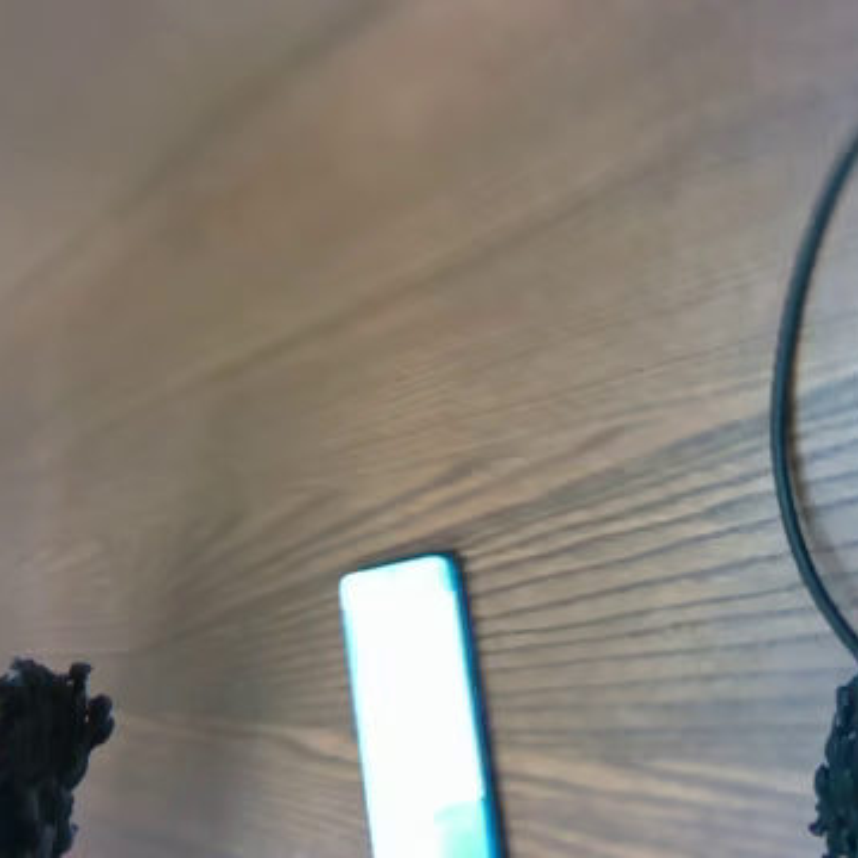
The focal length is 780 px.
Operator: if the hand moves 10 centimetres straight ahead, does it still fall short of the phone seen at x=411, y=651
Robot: Yep
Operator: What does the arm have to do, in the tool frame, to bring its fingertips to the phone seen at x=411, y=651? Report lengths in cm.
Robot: You'd move 2.5 centimetres to the left, 16.2 centimetres down and 19.8 centimetres forward.
